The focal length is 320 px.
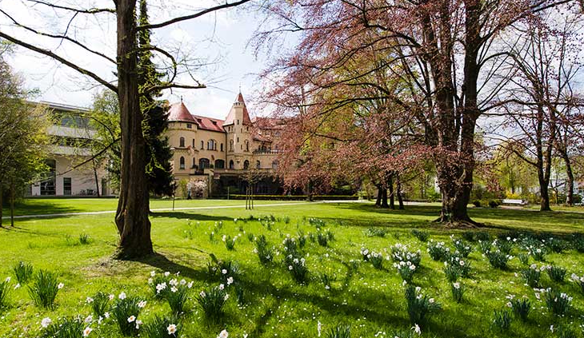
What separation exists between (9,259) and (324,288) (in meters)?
5.95

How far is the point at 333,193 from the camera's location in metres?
45.9

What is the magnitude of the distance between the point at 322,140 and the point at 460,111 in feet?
24.1

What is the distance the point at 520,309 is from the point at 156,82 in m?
7.73

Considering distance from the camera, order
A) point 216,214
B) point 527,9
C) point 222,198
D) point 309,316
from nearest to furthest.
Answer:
1. point 309,316
2. point 527,9
3. point 216,214
4. point 222,198

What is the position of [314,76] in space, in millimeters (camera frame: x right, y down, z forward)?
(767, -3230, 11250)

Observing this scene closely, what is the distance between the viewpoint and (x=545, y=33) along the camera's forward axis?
8251mm

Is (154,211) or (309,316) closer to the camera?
(309,316)

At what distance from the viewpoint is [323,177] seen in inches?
669

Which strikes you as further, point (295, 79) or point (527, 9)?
point (295, 79)

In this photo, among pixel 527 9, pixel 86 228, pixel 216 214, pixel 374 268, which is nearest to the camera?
pixel 374 268

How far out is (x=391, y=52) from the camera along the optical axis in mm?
15907

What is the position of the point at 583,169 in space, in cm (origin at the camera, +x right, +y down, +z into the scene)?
(853, 2, 943)

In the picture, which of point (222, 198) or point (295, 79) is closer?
point (295, 79)

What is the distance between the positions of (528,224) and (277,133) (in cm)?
1152

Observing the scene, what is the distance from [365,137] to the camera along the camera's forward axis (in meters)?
11.3

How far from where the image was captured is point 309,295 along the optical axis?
400 centimetres

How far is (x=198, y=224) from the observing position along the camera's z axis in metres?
9.60

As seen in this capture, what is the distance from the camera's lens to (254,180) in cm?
2944

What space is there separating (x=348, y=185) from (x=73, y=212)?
31.4 metres

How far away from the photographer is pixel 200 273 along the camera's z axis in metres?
4.99

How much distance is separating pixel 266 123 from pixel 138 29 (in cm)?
963

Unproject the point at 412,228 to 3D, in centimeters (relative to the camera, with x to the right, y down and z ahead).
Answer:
(412, 203, 1106)
